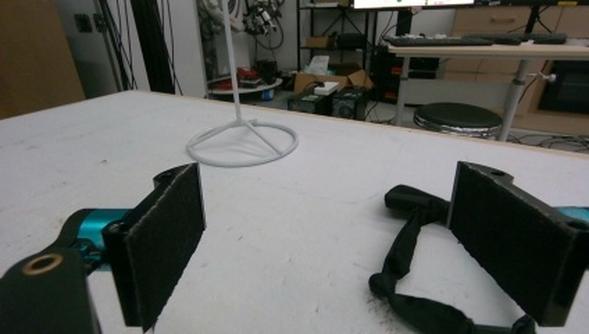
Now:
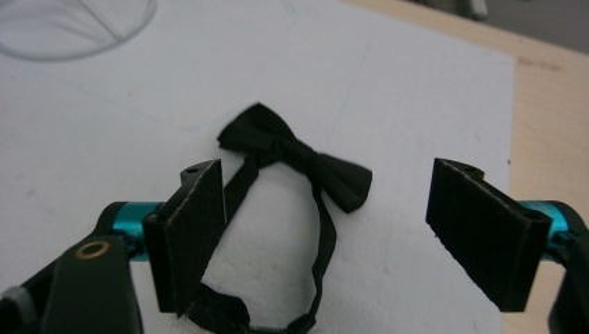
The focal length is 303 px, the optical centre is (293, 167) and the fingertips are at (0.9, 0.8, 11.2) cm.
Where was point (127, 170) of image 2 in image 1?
[309, 227]
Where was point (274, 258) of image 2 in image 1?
[462, 287]
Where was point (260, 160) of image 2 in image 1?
[420, 217]
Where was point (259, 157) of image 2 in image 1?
[420, 214]
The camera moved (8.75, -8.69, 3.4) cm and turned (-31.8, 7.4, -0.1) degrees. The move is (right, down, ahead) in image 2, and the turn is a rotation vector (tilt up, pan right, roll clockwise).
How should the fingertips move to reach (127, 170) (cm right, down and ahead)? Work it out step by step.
Match in image 1: (309, 227)
Lens distortion: small
Without the rotation = (309, 227) rotated by (31.8, -7.4, 0.1) degrees = (269, 53)
Parallax in x = 269 - 127 = 142 px
Pixels from centre = 269 - 293 = -24 px
Depth = (focal length * move right - pixels from centre * move ahead) / parallax = (303 * 8.75 - (-24) * 3.4) / 142 = (2651.25 - (-81.6)) / 142 = 2732.85 / 142 = 19.2 cm
Right of the camera = (x - centre x) * depth / focal length = (127 - 293) * 19.2 / 303 = -10.5 cm
Down from the camera = (y - centre y) * depth / focal length = (170 - 167) * 19.2 / 303 = 0.2 cm
From the fingertips = (right, down, depth) - fingertips = (-10.5, 0.2, 19.2) - (0.9, 0.8, 11.2) = (-11.4, -0.6, 8.0) cm
Between the fingers? no
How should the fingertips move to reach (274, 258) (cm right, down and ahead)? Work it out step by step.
Match in image 1: (462, 287)
Lens distortion: small
Without the rotation = (462, 287) rotated by (31.8, -7.4, 0.1) degrees = (406, 111)
Parallax in y = 111 - 258 = -147 px
Pixels from centre = 111 - 167 = -56 px
Depth = (focal length * move down - pixels from centre * move ahead) / parallax = (303 * (-8.69) - (-56) * 3.4) / (-147) = (-2633.07 - (-190.4)) / (-147) = -2442.67 / (-147) = 16.6 cm
Right of the camera = (x - centre x) * depth / focal length = (274 - 293) * 16.6 / 303 = -1.0 cm
Down from the camera = (y - centre y) * depth / focal length = (258 - 167) * 16.6 / 303 = 5.0 cm
From the fingertips = (right, down, depth) - fingertips = (-1.0, 5.0, 16.6) - (0.9, 0.8, 11.2) = (-1.9, 4.2, 5.4) cm
Between the fingers? no
